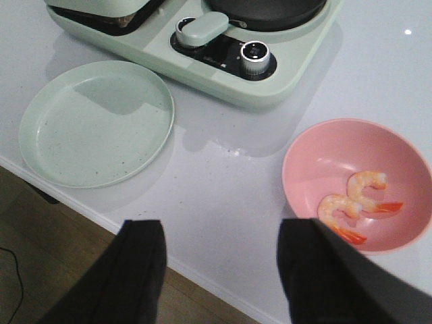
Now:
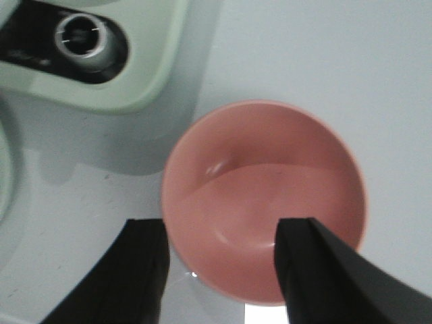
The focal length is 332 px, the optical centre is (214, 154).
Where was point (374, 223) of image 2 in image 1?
out of view
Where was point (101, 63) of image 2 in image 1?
[259, 69]
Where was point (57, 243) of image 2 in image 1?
[183, 187]
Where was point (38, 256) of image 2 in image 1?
[167, 192]
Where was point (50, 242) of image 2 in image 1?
[178, 185]
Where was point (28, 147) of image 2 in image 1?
[178, 124]
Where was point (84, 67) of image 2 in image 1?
[249, 69]
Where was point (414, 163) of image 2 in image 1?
out of view
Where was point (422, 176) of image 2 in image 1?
out of view
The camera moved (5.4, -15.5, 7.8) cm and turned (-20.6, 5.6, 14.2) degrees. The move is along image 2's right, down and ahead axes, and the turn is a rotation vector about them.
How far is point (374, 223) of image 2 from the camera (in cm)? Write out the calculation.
Match in image 1: out of view, so can't triangulate
Estimated depth ≈ 27.2 cm
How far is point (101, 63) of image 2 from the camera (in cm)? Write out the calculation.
Match in image 1: (259, 69)
Lens distortion: small
Corrected for the turn = (259, 69) rotated by (20.6, -5.6, -14.2) degrees = (189, -82)
Parallax in y = -82 − 63 = -145 px
Pixels from centre = -82 − 154 = -236 px
Depth = (focal length × move down − pixels from centre × move ahead) / parallax = (332 × (-15.5) − (-236) × 7.8) / (-145) = (-5146 − (-1840.8)) / (-145) = -3305.2 / (-145) = 22.8 cm
